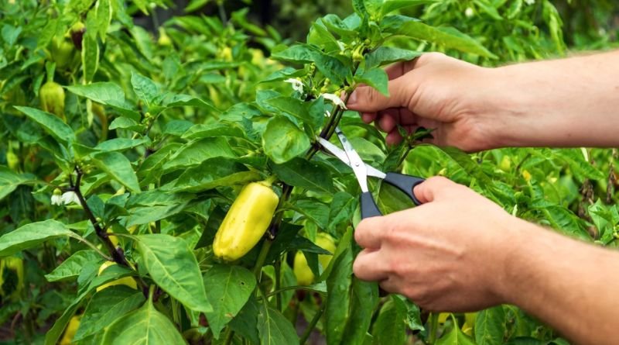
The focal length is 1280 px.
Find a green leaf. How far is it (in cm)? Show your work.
Location: (443, 38)
Opposite edges: (400, 26), (496, 56)
Size in pixels = √((496 − 400)² + (56 − 26)²) = 101 px
True size ≈ 7.8 cm
Depth = focal length × true size / size in pixels = 1280 × 7.8 / 101 = 98.9 cm
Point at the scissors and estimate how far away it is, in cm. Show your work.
Location: (369, 171)
Opposite edges: (316, 136), (418, 205)
Size in pixels = √((418 − 316)² + (205 − 136)²) = 123 px
True size ≈ 9.8 cm
Depth = focal length × true size / size in pixels = 1280 × 9.8 / 123 = 102.0 cm
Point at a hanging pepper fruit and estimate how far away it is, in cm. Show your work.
Location: (245, 221)
Opposite edges: (222, 258), (270, 184)
Size in pixels = √((270 − 222)² + (258 − 184)²) = 88 px
True size ≈ 6.9 cm
Depth = focal length × true size / size in pixels = 1280 × 6.9 / 88 = 100.4 cm
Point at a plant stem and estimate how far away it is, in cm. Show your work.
Location: (96, 223)
Opposite edges: (75, 167), (122, 265)
Size in pixels = √((122 − 75)² + (265 − 167)²) = 109 px
True size ≈ 8.6 cm
Depth = focal length × true size / size in pixels = 1280 × 8.6 / 109 = 101.0 cm
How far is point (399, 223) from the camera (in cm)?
94.6
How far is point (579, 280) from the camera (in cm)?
87.0
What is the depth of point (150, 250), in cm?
96.7
